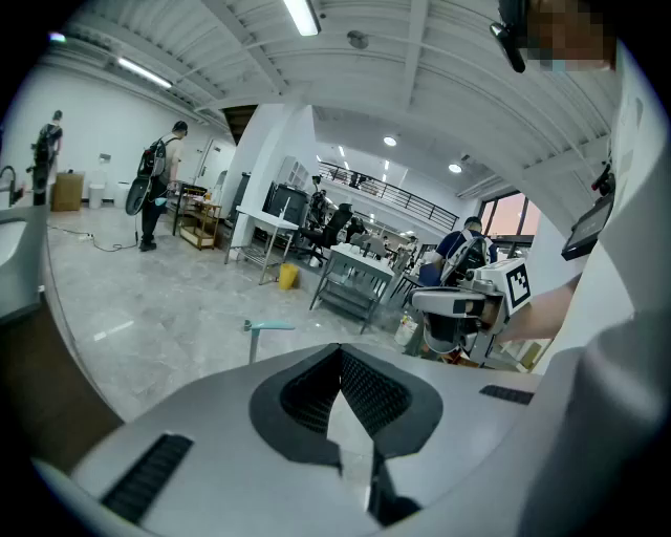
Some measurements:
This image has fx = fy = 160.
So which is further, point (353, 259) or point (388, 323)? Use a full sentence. Checking point (353, 259) against point (388, 323), the farther from the camera turns out to be point (388, 323).
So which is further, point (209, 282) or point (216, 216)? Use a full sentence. Checking point (209, 282) against point (216, 216), the farther from the camera turns out to be point (216, 216).
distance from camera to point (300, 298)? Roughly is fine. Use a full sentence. From the viewpoint of this photo, point (300, 298) is 2.1 metres away.
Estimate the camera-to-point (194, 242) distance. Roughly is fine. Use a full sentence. Along the camera's viewing axis, point (194, 242) is 2.0 metres out.
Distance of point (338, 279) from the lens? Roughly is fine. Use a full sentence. Relative to the camera, point (338, 279) sits at a depth of 2.1 metres.
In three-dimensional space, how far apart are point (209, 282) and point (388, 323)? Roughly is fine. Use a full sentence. A straight line from point (209, 282) to point (388, 323) would be 2.4 metres long.
